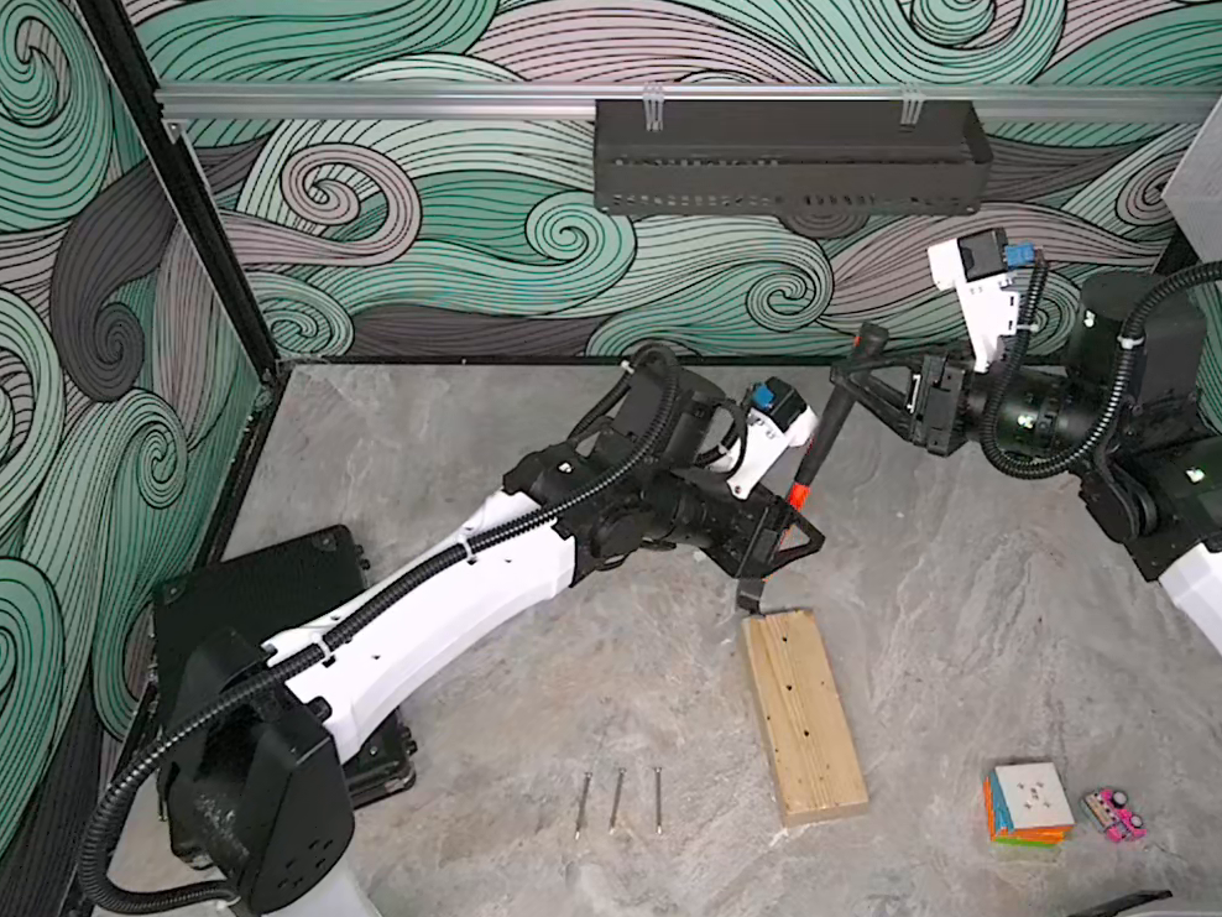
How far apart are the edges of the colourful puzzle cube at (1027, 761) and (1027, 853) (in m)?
0.079
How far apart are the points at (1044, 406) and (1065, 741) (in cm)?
47.9
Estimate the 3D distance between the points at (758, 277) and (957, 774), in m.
0.639
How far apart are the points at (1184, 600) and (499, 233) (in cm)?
86.9
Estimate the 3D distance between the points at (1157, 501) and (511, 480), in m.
0.378
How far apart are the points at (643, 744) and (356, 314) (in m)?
0.694
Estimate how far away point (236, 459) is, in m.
1.195
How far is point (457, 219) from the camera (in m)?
1.116
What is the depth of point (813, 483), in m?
0.713
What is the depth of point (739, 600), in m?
0.761
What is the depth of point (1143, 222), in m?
1.118
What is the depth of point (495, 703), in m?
0.927
